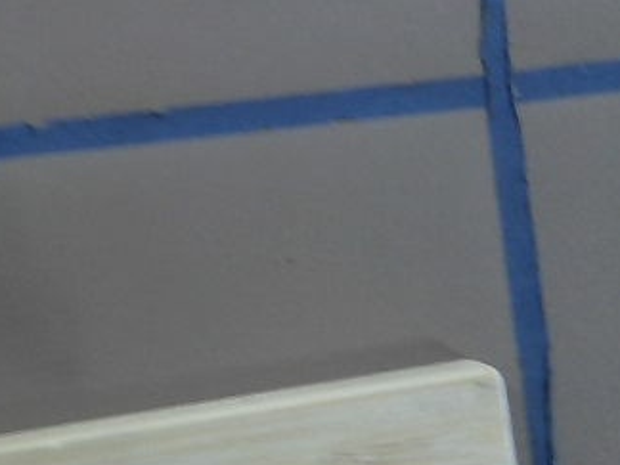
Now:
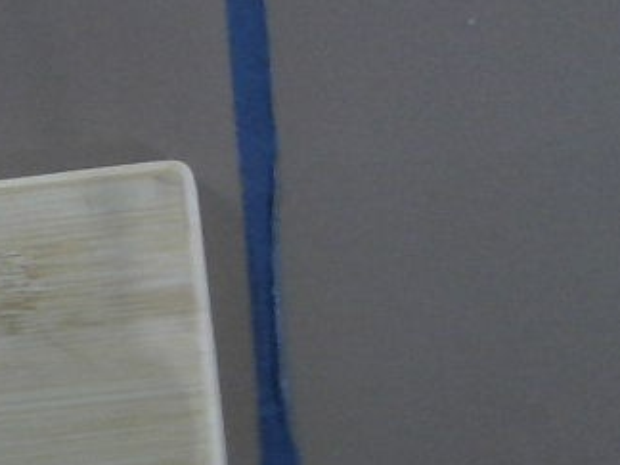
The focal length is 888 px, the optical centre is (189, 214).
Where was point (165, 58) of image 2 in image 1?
[453, 268]
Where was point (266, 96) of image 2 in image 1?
[538, 297]
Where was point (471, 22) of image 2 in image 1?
out of view
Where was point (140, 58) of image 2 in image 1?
[433, 269]
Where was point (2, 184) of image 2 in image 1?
[346, 392]
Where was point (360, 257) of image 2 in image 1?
out of view
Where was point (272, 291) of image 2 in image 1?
[552, 464]
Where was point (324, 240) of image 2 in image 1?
[591, 418]
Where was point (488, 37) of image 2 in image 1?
out of view
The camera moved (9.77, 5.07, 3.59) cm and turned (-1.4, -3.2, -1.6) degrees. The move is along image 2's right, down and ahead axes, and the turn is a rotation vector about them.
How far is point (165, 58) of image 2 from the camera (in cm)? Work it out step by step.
Same point in image 1: (453, 268)
Lens distortion: small
With the camera's turn undone = (453, 268) rotated by (1.4, 3.2, 1.6) degrees = (506, 255)
Parallax in x = 506 - 165 = 341 px
Pixels from centre = 506 - 189 = 317 px
Depth = (focal length * move right - pixels from centre * move ahead) / parallax = (888 * 9.77 - 317 * 3.59) / 341 = (8675.76 - 1138.03) / 341 = 7537.73 / 341 = 22.1 cm
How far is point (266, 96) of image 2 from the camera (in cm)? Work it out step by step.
Same point in image 1: (538, 297)
Lens distortion: small
With the camera's turn undone = (538, 297) rotated by (1.4, 3.2, 1.6) degrees = (594, 287)
Parallax in x = 594 - 266 = 328 px
Pixels from centre = 594 - 189 = 405 px
Depth = (focal length * move right - pixels from centre * move ahead) / parallax = (888 * 9.77 - 405 * 3.59) / 328 = (8675.76 - 1453.95) / 328 = 7221.81 / 328 = 22.0 cm
